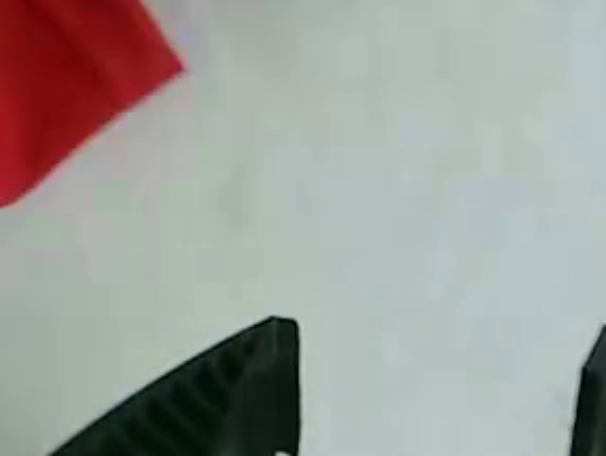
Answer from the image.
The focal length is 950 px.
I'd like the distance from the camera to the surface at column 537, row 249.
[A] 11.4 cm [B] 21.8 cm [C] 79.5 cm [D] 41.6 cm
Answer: B
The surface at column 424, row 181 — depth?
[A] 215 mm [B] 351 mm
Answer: A
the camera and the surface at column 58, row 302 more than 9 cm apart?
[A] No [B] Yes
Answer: B
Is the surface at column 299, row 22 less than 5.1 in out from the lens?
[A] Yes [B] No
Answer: B
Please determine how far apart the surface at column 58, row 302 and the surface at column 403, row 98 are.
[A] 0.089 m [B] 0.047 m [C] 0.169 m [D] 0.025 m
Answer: A
